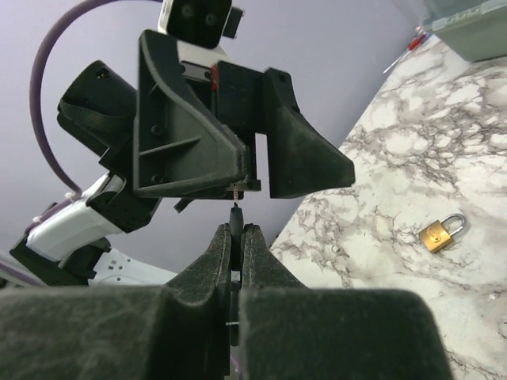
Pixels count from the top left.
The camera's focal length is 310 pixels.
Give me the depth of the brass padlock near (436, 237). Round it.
About 40 centimetres
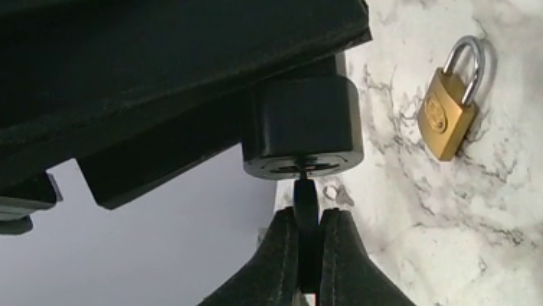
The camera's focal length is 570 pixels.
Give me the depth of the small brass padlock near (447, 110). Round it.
About 27 centimetres
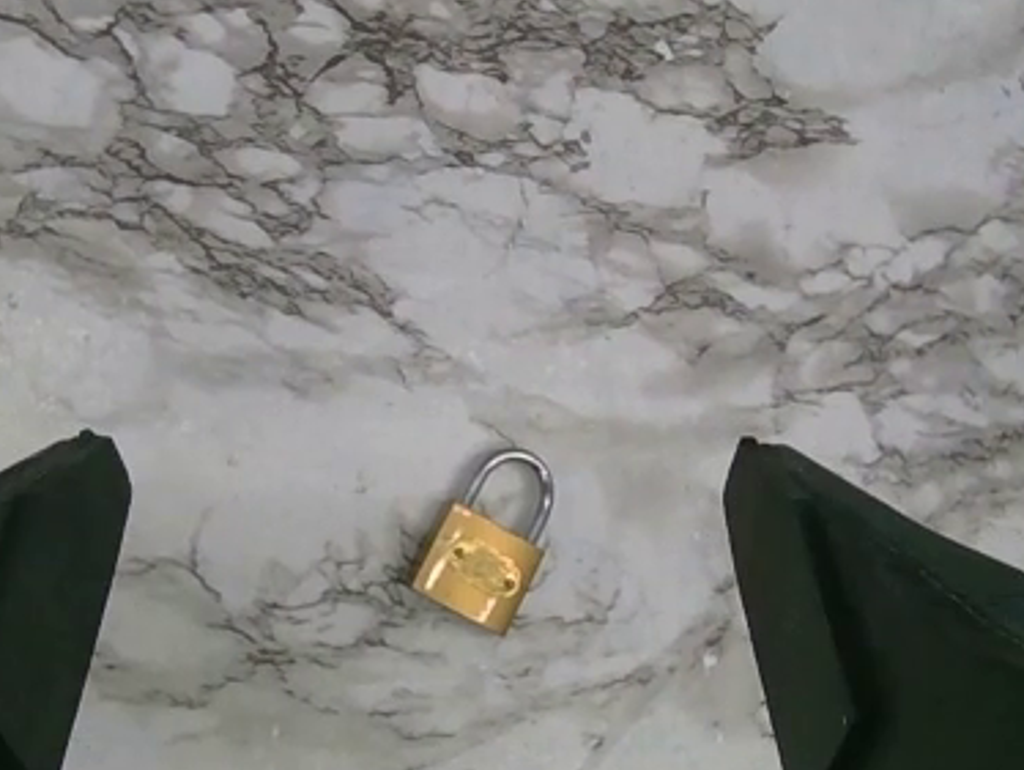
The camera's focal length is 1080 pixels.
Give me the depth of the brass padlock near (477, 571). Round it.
About 34 centimetres
